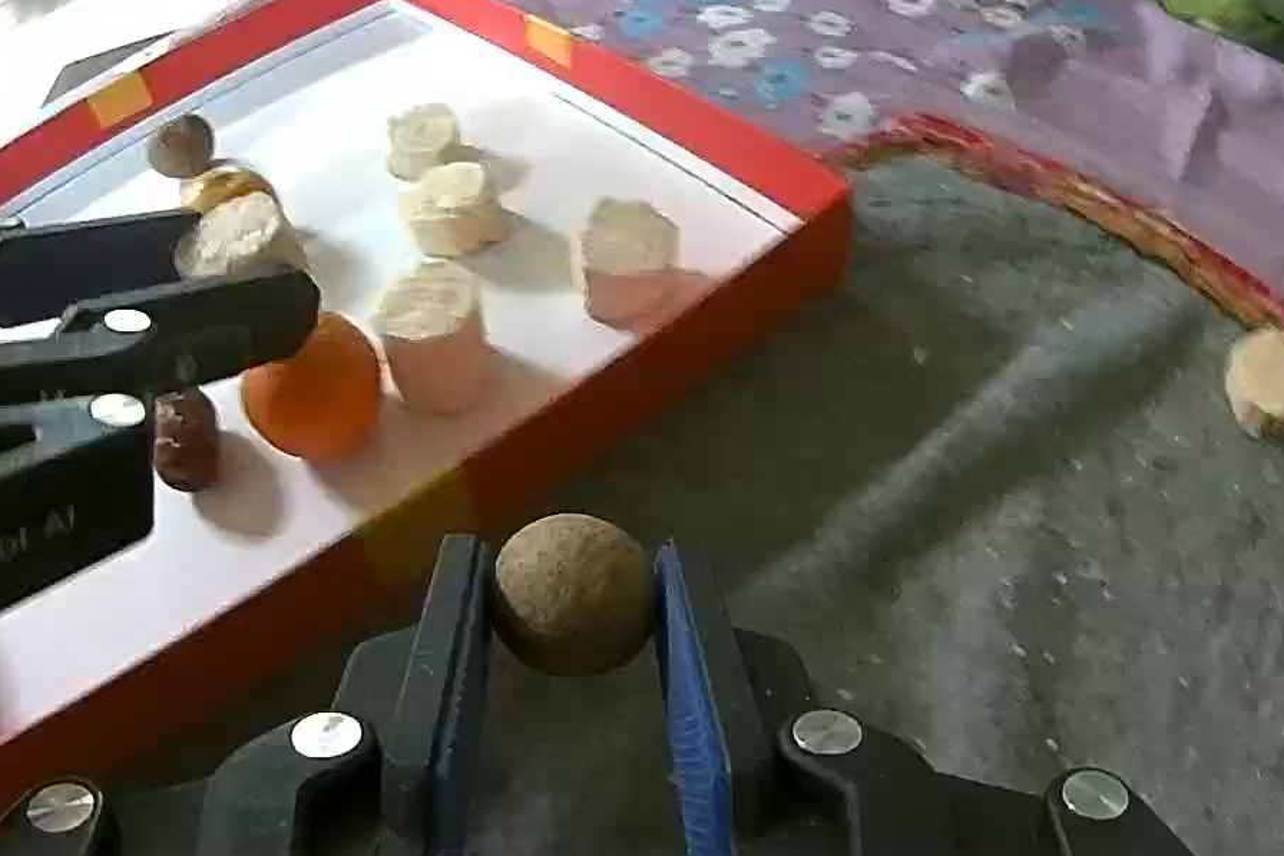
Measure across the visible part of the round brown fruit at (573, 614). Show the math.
Real size ~ 2.1 cm
Opposite edges: (573, 514), (573, 677)
Size in the image = 677 - 514 = 163 px
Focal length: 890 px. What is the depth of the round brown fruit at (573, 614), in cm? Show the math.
Distance from the camera = focal length * real size / size in the image = 890 * 2.1 / 163 = 11.5 cm
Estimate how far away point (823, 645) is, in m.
0.168
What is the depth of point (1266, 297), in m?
0.203
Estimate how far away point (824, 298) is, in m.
0.230
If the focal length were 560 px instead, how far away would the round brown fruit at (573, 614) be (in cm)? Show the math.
Distance from the camera = focal length * real size / size in the image = 560 * 2.1 / 163 = 7.2 cm
